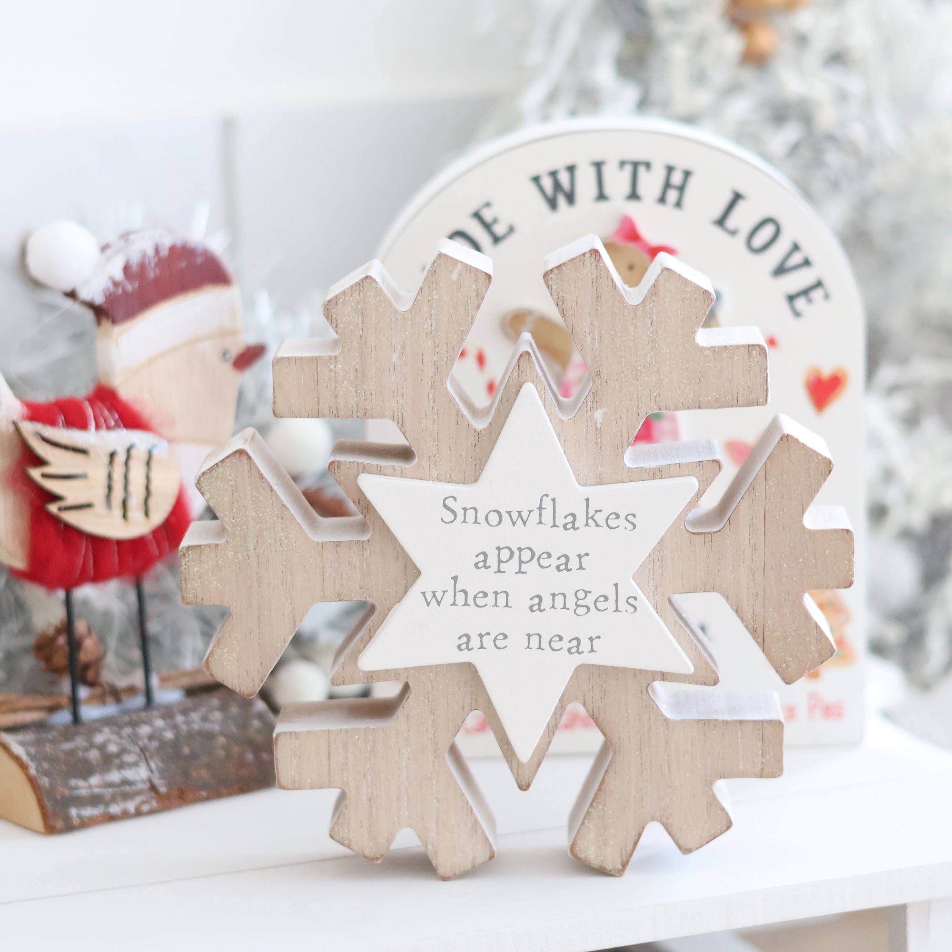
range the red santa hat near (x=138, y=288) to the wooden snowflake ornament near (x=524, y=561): 13.3 centimetres.
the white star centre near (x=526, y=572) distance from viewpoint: 37.5 centimetres.
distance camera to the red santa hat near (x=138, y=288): 42.8 centimetres.
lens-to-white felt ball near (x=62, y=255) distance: 42.3 centimetres.
